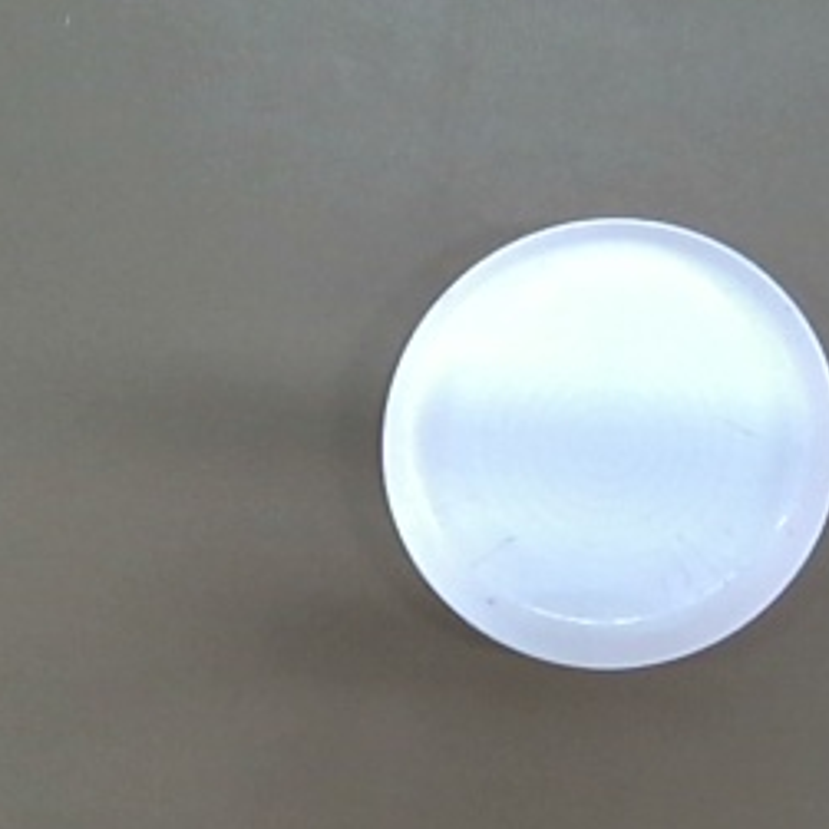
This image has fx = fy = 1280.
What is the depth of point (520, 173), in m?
0.510
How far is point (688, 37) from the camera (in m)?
0.498
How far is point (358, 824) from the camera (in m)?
0.569
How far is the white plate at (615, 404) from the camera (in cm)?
52.0
